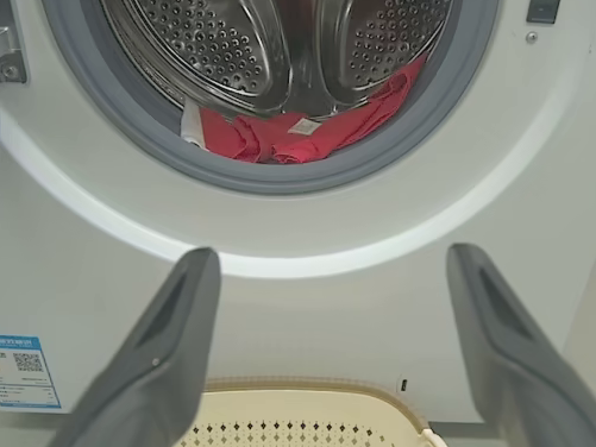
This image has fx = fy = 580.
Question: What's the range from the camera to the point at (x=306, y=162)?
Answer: 47.3 cm

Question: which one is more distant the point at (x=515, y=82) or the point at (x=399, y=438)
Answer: The point at (x=399, y=438)

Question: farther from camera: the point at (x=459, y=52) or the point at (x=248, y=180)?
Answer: The point at (x=248, y=180)

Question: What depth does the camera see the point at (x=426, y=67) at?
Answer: 45.3 cm

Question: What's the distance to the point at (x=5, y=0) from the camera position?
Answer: 40.5 cm

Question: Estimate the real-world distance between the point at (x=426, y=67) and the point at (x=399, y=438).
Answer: 31.3 cm

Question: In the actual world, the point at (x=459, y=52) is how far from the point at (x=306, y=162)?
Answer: 14.6 cm

